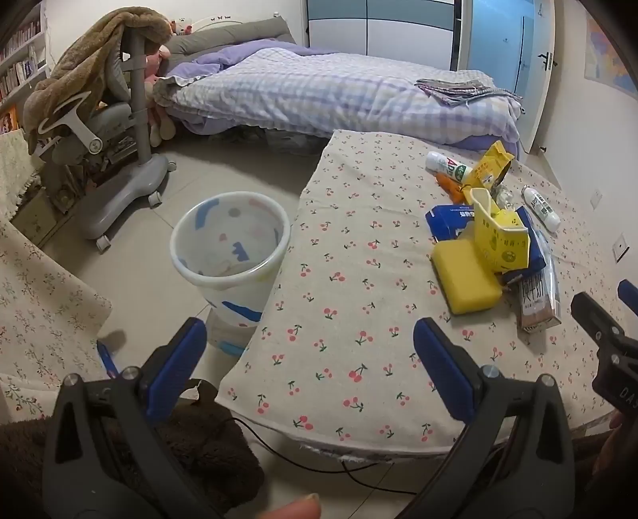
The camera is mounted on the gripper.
Prompt: What's the depth of the spot at pixel (304, 232) in this frame?
1. 7.8 cm 2. 33.1 cm 3. 3.8 cm 4. 16.0 cm
Response: 2. 33.1 cm

Prompt: Which is further off, the spot at pixel (512, 297) or the spot at pixel (306, 403)?
1. the spot at pixel (512, 297) 2. the spot at pixel (306, 403)
Response: 1. the spot at pixel (512, 297)

Prompt: Depth to the spot at pixel (249, 64), please.
1. 297.4 cm 2. 176.7 cm 3. 62.4 cm 4. 105.0 cm
Response: 4. 105.0 cm

Prompt: Where along the depth axis is the spot at pixel (434, 389), counting from the camera?
1. 83.9 cm 2. 17.7 cm 3. 38.5 cm
Response: 2. 17.7 cm

